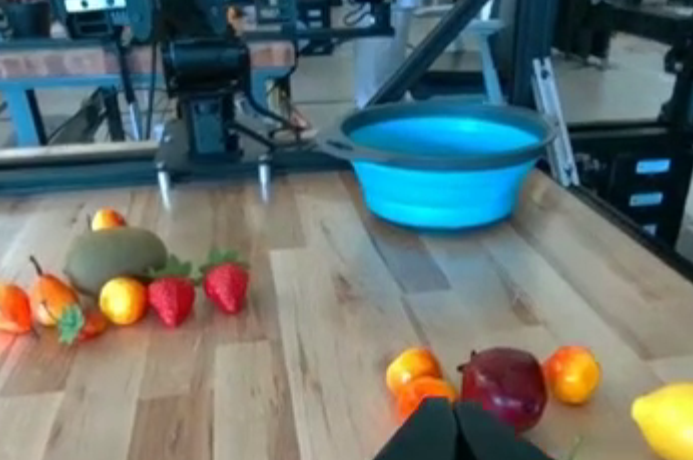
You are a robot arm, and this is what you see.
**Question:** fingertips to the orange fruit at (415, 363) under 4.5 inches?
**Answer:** no

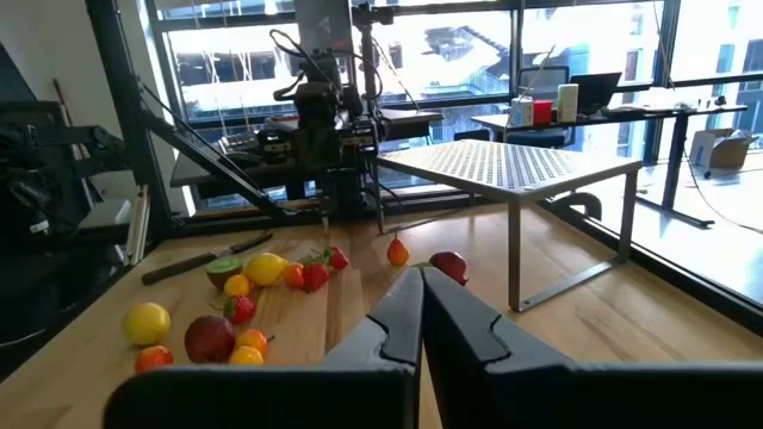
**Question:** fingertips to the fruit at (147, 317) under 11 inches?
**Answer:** no

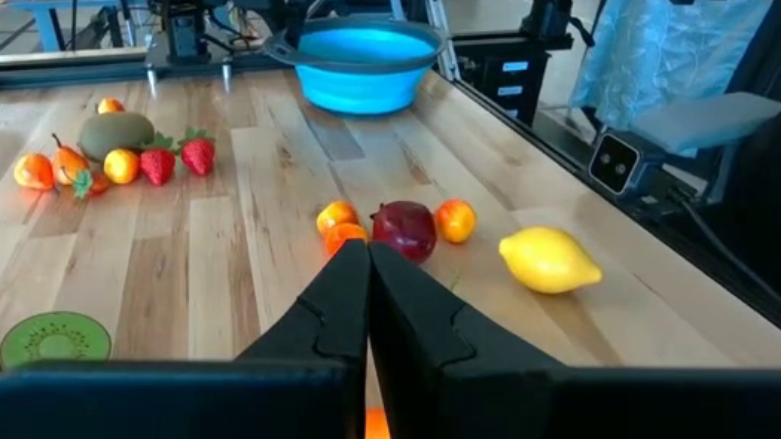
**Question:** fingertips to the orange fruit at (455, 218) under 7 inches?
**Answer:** no

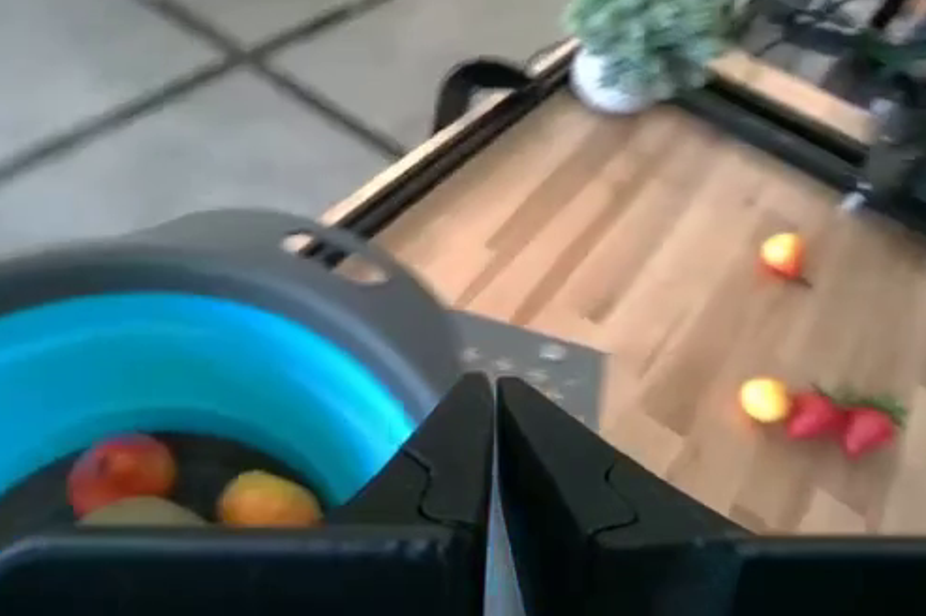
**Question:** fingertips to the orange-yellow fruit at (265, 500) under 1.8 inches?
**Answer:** no

